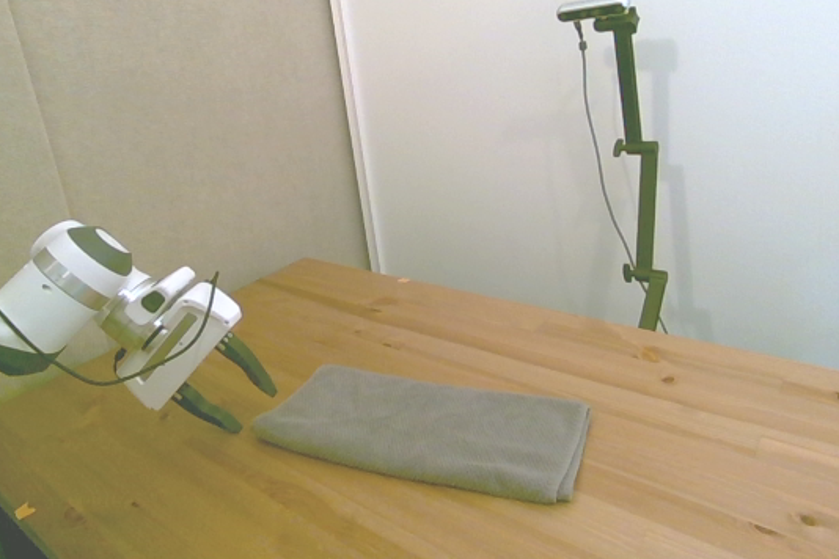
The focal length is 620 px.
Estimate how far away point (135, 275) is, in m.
0.803
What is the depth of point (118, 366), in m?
0.845
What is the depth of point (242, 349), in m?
0.809
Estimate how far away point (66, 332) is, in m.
0.698
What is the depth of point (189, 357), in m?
0.799
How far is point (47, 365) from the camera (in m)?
0.704
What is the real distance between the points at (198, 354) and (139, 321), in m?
0.085
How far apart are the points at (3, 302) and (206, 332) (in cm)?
22.3
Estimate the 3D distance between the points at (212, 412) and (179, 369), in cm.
7.6
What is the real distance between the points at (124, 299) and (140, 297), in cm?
2.0
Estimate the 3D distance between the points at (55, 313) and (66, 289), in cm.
2.8
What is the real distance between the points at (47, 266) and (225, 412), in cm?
31.0
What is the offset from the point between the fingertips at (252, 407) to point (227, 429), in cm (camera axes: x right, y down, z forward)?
-3.5, 3.1, 0.4
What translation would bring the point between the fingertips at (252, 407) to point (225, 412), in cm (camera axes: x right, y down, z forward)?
-4.1, 1.3, 1.9
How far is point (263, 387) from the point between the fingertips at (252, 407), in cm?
4.9
